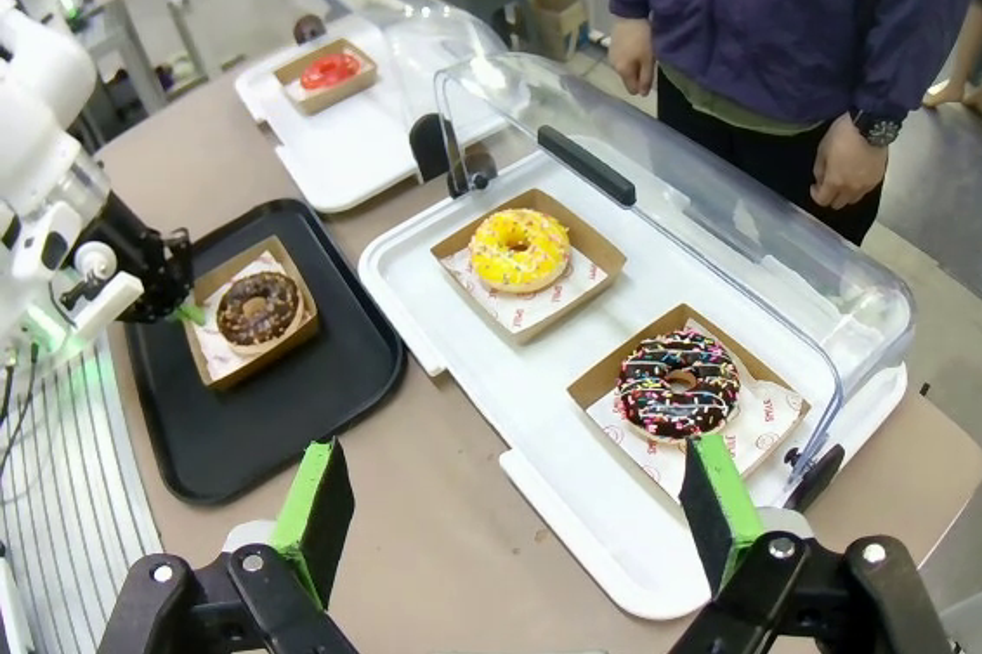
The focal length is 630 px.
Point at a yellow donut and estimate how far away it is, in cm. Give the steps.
Pixel: (517, 248)
Edge pixels: (471, 251), (569, 251)
Size in pixels = 569 − 471 = 98 px
Actual size ≈ 9.1 cm
Depth = focal length × actual size / size in pixels = 630 × 9.1 / 98 = 58.5 cm
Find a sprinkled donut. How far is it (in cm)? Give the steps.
Pixel: (680, 380)
Edge pixels: (620, 401), (736, 371)
Size in pixels = √((736 − 620)² + (401 − 371)²) = 120 px
Actual size ≈ 9.1 cm
Depth = focal length × actual size / size in pixels = 630 × 9.1 / 120 = 47.8 cm
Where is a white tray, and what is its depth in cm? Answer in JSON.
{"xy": [618, 523], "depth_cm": 42.1}
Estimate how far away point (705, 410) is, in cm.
44.0
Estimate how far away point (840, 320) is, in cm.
33.4
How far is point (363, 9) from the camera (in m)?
0.642
